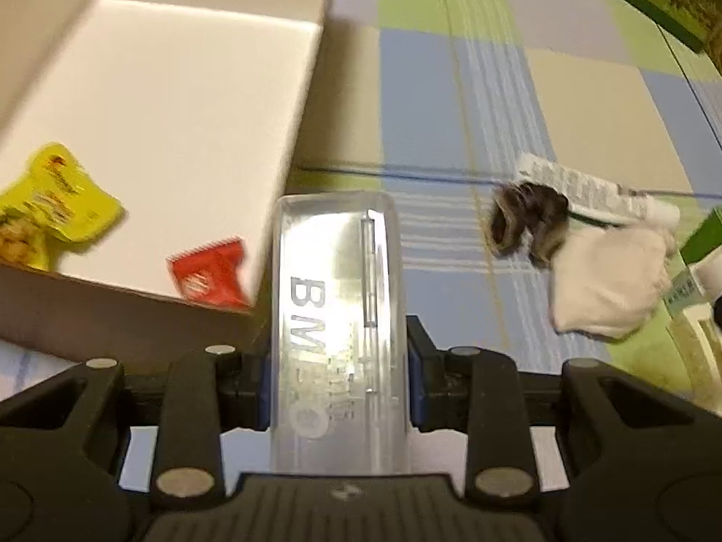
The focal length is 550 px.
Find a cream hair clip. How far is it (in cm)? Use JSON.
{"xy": [709, 360], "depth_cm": 29.2}
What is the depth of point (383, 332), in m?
0.112
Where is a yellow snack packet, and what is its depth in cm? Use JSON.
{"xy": [43, 211], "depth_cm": 30.5}
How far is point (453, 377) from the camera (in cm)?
10.0
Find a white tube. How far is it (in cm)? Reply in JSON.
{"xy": [587, 192], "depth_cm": 39.3}
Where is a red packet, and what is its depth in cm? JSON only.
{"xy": [209, 274], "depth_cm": 30.4}
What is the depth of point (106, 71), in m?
0.411
